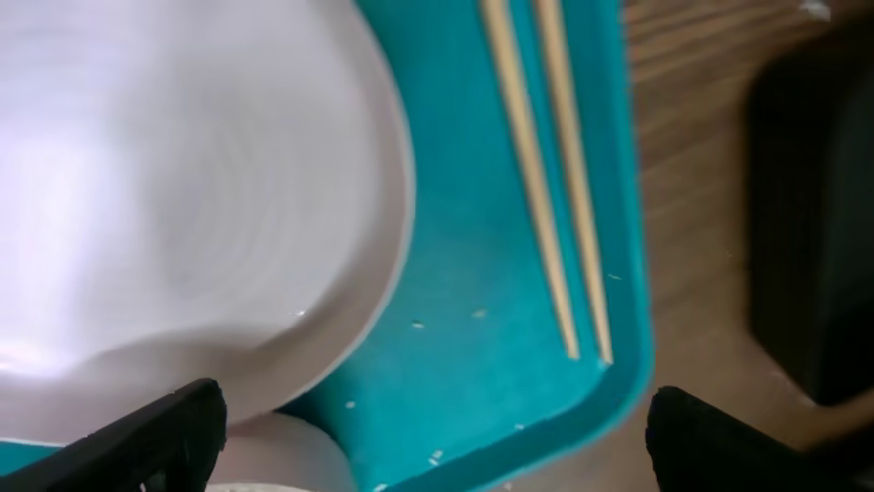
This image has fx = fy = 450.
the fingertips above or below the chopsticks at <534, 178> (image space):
Below.
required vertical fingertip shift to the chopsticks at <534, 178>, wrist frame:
20 millimetres up.
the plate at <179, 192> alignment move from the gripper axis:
85 millimetres to the left and 24 millimetres up.
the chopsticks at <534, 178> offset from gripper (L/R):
38 millimetres to the right.
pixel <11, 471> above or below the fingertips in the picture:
Below.
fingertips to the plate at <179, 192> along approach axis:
68 millimetres.
